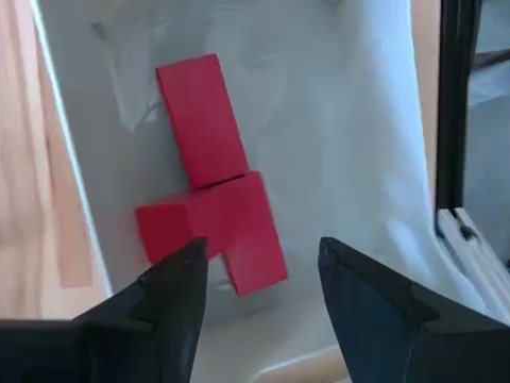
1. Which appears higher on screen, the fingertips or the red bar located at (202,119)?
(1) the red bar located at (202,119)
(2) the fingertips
1
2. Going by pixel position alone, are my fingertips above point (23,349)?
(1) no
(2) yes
2
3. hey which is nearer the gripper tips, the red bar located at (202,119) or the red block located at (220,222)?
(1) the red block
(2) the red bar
1
